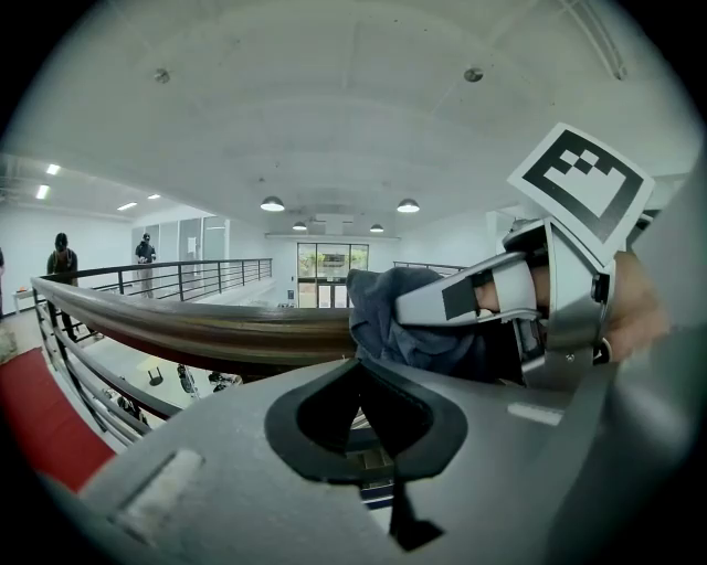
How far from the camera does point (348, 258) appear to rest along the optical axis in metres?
8.10

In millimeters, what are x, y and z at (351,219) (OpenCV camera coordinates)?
(-233, -2240, 5918)

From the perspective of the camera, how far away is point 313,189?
4678mm

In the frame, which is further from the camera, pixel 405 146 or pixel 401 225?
pixel 401 225

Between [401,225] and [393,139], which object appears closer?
[393,139]

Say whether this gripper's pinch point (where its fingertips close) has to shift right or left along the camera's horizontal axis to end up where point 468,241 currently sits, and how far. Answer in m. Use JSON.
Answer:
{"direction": "right", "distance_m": 2.611}

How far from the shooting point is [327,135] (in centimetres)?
265.8

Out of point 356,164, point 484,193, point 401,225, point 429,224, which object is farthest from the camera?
point 401,225

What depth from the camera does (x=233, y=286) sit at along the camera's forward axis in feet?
14.40

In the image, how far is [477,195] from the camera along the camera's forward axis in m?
2.80

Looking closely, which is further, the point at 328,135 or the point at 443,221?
the point at 443,221

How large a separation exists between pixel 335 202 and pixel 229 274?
4.25m

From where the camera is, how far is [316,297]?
8061 mm

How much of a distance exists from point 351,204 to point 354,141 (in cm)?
303.1

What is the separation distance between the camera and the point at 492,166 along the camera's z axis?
2250mm

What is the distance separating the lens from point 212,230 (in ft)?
12.97

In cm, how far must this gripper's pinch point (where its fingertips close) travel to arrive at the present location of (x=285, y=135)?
395.1

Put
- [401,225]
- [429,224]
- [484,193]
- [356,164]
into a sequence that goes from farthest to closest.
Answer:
[401,225]
[429,224]
[356,164]
[484,193]

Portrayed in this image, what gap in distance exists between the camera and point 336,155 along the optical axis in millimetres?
3285

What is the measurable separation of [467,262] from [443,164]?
2428 mm

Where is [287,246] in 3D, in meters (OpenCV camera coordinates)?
(-3.275, -1.551, 7.353)

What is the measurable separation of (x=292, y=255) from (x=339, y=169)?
4788 mm

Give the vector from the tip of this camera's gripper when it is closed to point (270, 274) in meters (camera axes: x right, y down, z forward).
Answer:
(-4.095, -0.315, 7.113)

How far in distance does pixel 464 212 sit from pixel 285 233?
21.688 ft

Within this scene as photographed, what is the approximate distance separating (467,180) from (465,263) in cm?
192.0

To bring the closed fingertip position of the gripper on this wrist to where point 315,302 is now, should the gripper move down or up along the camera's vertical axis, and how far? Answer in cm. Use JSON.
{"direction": "down", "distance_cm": 109.4}

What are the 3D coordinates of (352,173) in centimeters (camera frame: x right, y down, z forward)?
(-14.1, -284.7, 403.1)
